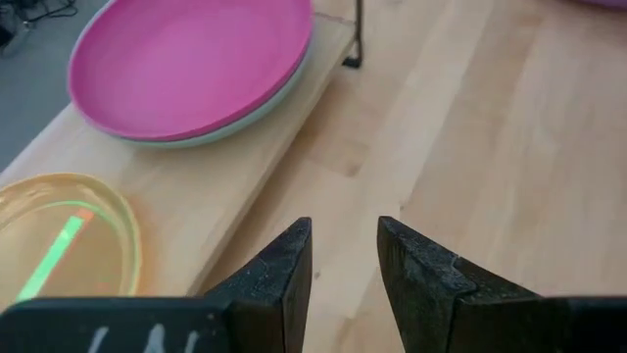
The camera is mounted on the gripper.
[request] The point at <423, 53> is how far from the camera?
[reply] 31.5 centimetres
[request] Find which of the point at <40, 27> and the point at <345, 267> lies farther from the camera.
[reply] the point at <40, 27>
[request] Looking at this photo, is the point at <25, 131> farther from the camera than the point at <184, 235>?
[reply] yes
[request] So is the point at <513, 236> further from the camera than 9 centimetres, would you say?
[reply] yes
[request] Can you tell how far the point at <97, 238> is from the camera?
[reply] 21.4 centimetres
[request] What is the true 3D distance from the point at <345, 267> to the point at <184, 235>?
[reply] 11.5 centimetres
